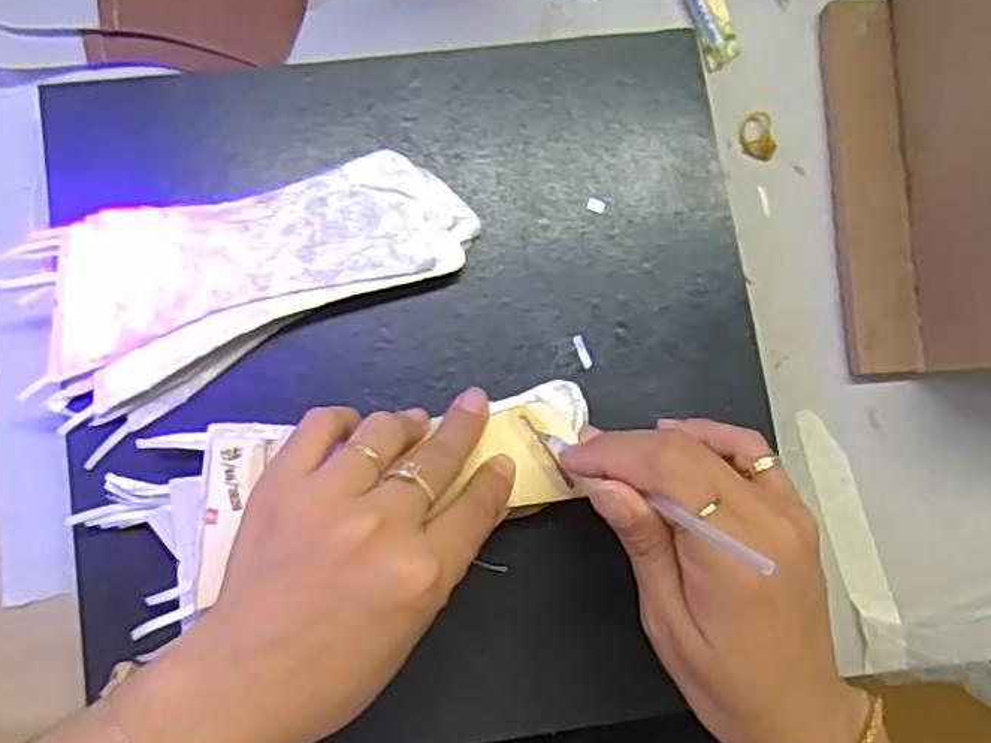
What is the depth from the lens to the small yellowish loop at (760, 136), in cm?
41.1
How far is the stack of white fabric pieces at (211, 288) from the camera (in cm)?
35.9
